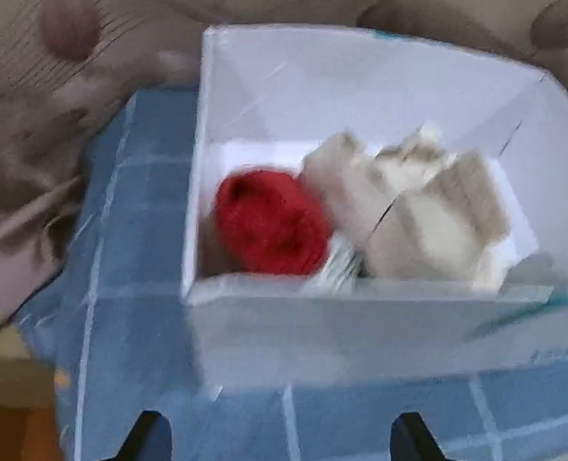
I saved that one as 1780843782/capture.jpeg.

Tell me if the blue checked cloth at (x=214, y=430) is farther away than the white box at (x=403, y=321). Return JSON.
{"answer": true}
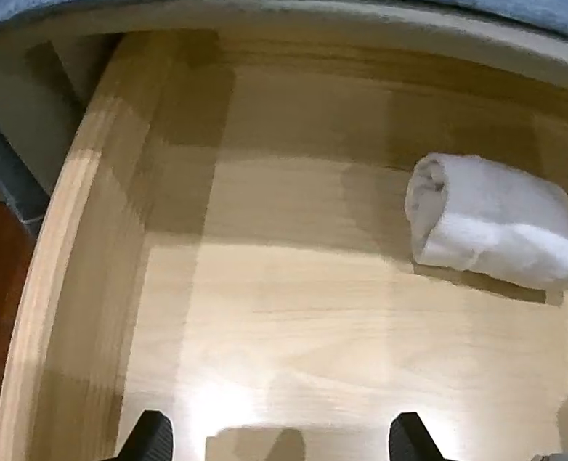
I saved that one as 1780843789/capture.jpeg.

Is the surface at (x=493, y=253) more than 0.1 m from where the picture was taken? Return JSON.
{"answer": true}
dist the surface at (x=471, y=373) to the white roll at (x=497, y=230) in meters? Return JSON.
{"answer_m": 0.071}
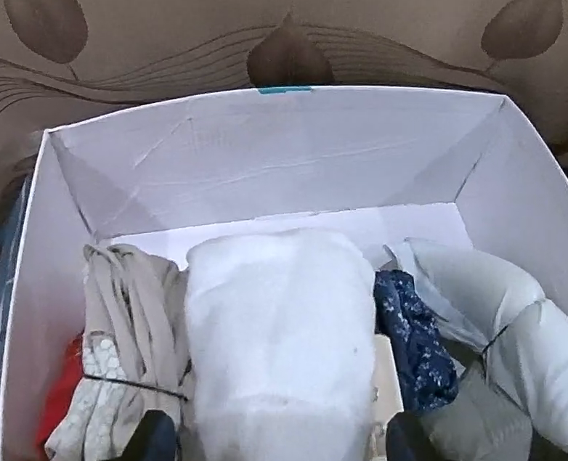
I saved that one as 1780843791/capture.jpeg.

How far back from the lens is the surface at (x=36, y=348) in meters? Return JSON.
{"answer_m": 0.173}
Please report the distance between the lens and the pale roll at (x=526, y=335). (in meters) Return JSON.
{"answer_m": 0.204}
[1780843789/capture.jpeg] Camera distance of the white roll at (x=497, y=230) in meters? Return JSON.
{"answer_m": 0.180}
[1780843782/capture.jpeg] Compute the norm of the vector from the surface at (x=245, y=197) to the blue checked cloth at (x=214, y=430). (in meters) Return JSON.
{"answer_m": 0.135}
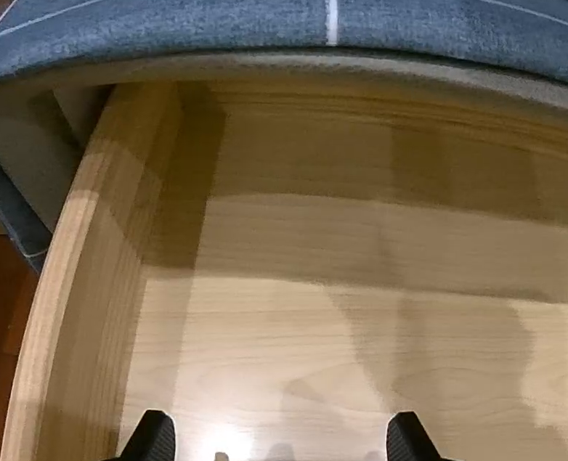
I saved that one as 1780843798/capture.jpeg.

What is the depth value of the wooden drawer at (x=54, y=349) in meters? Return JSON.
{"answer_m": 0.141}
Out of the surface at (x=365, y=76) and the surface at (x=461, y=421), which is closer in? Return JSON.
{"answer": "surface at (x=365, y=76)"}
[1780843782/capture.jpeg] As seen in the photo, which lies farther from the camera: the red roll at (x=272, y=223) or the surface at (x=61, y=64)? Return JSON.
{"answer": "surface at (x=61, y=64)"}
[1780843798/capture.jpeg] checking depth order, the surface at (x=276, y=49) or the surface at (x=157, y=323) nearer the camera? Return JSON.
{"answer": "surface at (x=276, y=49)"}
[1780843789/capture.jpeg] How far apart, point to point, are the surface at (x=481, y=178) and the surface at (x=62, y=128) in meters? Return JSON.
{"answer_m": 0.186}
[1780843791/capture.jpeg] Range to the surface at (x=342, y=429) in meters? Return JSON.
{"answer_m": 0.121}
